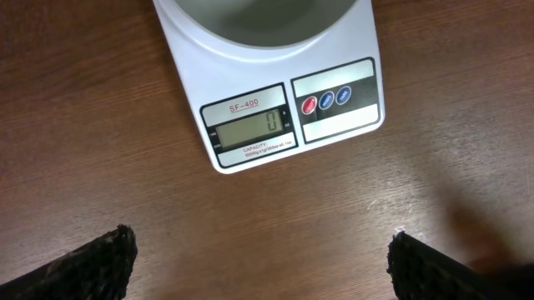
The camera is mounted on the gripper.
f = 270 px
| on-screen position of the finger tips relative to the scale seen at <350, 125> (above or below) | below |
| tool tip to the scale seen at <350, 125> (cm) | 16.2 |
